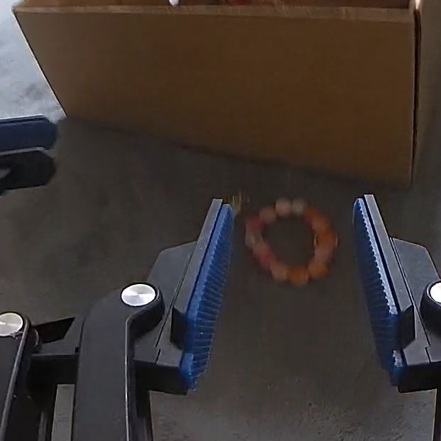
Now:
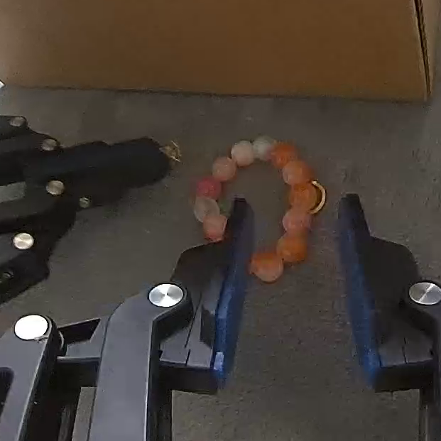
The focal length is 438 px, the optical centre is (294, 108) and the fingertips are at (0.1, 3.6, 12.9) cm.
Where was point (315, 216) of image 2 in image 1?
[329, 249]
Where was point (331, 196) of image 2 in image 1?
[342, 239]
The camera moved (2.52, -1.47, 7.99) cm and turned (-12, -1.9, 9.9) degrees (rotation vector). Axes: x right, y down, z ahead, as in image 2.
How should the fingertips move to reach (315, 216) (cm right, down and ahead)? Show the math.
Match in image 1: (329, 249)
Lens distortion: small
Without the rotation = (329, 249) rotated by (12, 1.9, -9.9) degrees = (357, 145)
Disparity in y = 145 - 216 = -71 px
Pixels from centre = 145 - 108 = 37 px
Depth = (focal length * move down - pixels from centre * move ahead) / disparity = (438 * (-1.47) - 37 * 7.99) / (-71) = (-643.86 - 295.63) / (-71) = -939.49 / (-71) = 13.2 cm
Right of the camera = (x - centre x) * depth / focal length = (315 - 294) * 13.2 / 438 = 0.6 cm
Down from the camera = (y - centre y) * depth / focal length = (216 - 108) * 13.2 / 438 = 3.3 cm
From the fingertips = (right, down, depth) - fingertips = (0.6, 3.3, 13.2) - (0.1, 3.6, 12.9) = (0.5, -0.3, 0.3) cm
Between the fingers? yes
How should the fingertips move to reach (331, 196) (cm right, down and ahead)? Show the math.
Match in image 1: (342, 239)
Lens distortion: small
Without the rotation = (342, 239) rotated by (12, 1.9, -9.9) degrees = (368, 133)
Disparity in y = 133 - 196 = -63 px
Pixels from centre = 133 - 108 = 25 px
Depth = (focal length * move down - pixels from centre * move ahead) / disparity = (438 * (-1.47) - 25 * 7.99) / (-63) = (-643.86 - 199.75) / (-63) = -843.61 / (-63) = 13.4 cm
Right of the camera = (x - centre x) * depth / focal length = (331 - 294) * 13.4 / 438 = 1.1 cm
Down from the camera = (y - centre y) * depth / focal length = (196 - 108) * 13.4 / 438 = 2.7 cm
From the fingertips = (right, down, depth) - fingertips = (1.1, 2.7, 13.4) - (0.1, 3.6, 12.9) = (1.0, -0.9, 0.5) cm
Between the fingers? maybe
